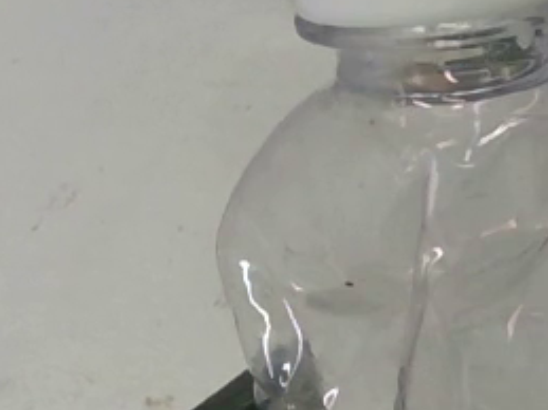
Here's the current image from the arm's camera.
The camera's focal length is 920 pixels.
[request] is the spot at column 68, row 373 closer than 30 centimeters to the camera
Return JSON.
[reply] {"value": false}
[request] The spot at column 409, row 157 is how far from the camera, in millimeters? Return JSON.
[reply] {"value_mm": 95}
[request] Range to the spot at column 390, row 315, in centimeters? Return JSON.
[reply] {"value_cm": 9.8}
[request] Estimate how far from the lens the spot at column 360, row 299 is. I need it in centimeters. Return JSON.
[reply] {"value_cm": 9.9}
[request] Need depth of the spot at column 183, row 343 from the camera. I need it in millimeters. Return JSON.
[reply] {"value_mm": 485}
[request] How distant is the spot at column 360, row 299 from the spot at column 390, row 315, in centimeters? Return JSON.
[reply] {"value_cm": 0.4}
